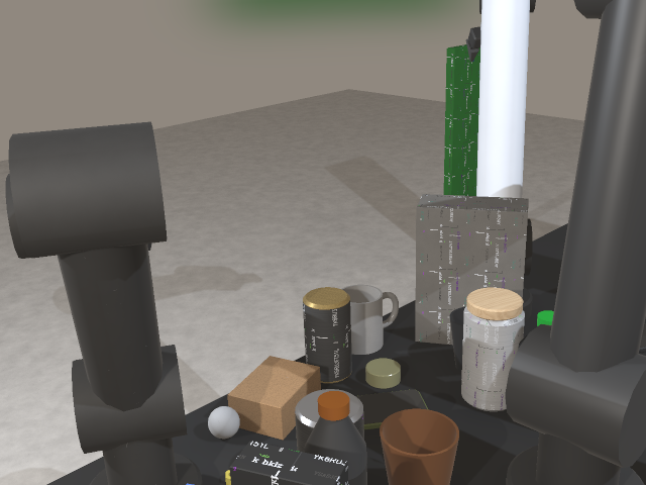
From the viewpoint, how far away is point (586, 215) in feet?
2.253

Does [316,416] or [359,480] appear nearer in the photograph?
[359,480]

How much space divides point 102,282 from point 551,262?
1.025 meters

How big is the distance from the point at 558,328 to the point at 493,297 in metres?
0.228

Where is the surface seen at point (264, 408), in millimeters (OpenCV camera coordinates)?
(-72, 206, 930)

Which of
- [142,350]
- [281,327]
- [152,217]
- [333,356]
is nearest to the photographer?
[152,217]

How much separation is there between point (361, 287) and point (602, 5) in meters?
0.597

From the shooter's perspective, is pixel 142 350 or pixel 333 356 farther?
pixel 333 356

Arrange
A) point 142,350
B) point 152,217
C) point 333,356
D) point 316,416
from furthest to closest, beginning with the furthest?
point 333,356, point 316,416, point 142,350, point 152,217

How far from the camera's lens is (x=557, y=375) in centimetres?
72.1

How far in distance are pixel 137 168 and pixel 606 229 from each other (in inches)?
16.26

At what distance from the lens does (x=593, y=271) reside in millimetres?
688

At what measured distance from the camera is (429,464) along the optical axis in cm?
75.6

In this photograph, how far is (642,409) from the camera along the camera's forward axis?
71.0 cm

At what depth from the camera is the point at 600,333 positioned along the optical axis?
0.696 m

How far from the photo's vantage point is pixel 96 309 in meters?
0.625

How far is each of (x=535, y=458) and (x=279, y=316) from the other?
191.0 cm

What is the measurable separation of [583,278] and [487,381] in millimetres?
298

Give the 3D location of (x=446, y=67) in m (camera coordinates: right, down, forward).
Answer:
(0.464, -0.658, 2.818)

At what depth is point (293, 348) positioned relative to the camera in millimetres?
2479

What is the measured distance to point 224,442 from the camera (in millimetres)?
936

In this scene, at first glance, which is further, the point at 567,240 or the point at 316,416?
the point at 316,416

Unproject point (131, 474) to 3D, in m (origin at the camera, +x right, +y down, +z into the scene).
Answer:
(-0.195, 0.236, 0.766)
